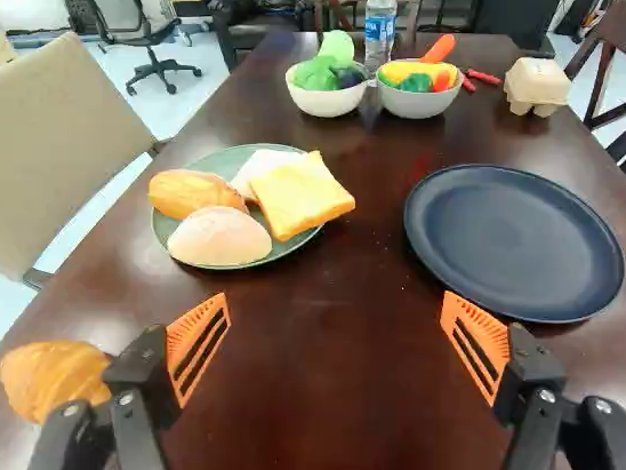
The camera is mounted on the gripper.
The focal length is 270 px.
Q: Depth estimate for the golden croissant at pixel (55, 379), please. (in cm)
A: 23 cm
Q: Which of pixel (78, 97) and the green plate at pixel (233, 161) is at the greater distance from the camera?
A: pixel (78, 97)
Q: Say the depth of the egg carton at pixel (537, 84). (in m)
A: 0.48 m
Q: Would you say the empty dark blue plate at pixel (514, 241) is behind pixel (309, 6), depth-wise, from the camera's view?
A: no
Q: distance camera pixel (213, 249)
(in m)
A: 0.31 m
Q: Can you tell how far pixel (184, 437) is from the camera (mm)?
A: 232 mm
